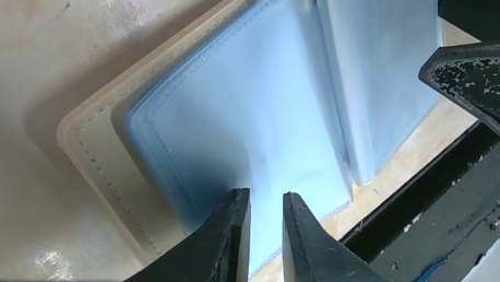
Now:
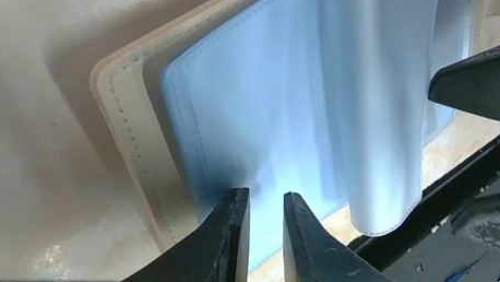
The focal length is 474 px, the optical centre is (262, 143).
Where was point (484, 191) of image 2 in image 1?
[455, 184]
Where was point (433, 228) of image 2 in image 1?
[406, 227]
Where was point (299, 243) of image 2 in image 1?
on the gripper
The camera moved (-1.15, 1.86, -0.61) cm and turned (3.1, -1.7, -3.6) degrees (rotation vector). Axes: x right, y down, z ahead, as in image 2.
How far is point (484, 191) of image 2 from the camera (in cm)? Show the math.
In image 1: (455, 184)
Lens distortion: small
Corrected for the turn = (455, 184) rotated by (-3.1, 1.7, 3.6) degrees = (469, 223)
Disparity in y = 223 - 191 = 32 px
Pixels from centre = 223 - 143 = 80 px
Depth = (focal length * move down - pixels from centre * move ahead) / disparity = (474 * 1.86 - 80 * (-0.61)) / 32 = (881.64 - (-48.8)) / 32 = 930.44 / 32 = 29.1 cm
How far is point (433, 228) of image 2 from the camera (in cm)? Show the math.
In image 1: (406, 227)
Lens distortion: small
Corrected for the turn = (406, 227) rotated by (-3.1, 1.7, 3.6) degrees = (417, 264)
Disparity in y = 264 - 228 = 36 px
Pixels from centre = 264 - 143 = 121 px
Depth = (focal length * move down - pixels from centre * move ahead) / disparity = (474 * 1.86 - 121 * (-0.61)) / 36 = (881.64 - (-73.81)) / 36 = 955.45 / 36 = 26.5 cm
